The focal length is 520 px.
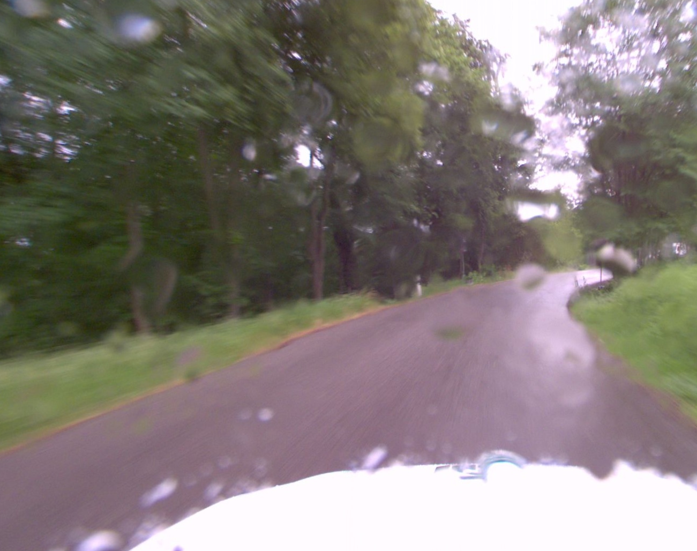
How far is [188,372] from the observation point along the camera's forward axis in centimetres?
855

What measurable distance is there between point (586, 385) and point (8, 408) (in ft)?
20.4

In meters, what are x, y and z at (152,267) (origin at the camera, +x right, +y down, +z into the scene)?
(-5.75, -0.26, 18.00)

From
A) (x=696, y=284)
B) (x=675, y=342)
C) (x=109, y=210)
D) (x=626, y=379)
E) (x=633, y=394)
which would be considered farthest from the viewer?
(x=109, y=210)

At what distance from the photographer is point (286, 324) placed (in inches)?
492

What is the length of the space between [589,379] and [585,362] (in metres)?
1.33

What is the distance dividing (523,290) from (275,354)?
1894 centimetres

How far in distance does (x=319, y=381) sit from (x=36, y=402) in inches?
113

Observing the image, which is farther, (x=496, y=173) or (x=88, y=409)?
(x=496, y=173)

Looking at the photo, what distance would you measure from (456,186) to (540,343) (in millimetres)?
27204

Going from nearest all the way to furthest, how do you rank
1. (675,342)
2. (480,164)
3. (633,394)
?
(633,394) < (675,342) < (480,164)

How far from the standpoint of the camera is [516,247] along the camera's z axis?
5028cm

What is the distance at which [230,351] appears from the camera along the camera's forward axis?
9.85 m

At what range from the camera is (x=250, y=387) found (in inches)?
271

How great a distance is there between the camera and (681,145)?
15.3m

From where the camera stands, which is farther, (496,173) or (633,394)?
(496,173)

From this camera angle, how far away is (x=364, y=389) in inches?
255

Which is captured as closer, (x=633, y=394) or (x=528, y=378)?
(x=633, y=394)

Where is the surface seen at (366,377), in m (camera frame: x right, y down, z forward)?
(0.30, 1.36, 7.20)

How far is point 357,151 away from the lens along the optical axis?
16.2m

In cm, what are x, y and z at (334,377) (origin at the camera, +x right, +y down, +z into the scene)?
(-12, 135, 727)

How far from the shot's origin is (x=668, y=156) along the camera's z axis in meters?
14.1

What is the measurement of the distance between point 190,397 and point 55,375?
1514 millimetres
